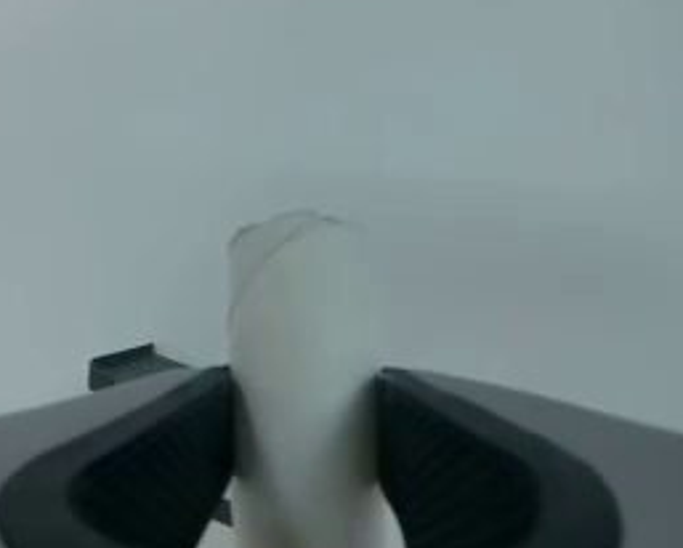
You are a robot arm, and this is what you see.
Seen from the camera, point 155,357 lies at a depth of thirty-six centimetres.
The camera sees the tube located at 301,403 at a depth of eleven centimetres.
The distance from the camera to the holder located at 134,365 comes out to thirty-two centimetres.
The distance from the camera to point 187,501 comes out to ten centimetres.
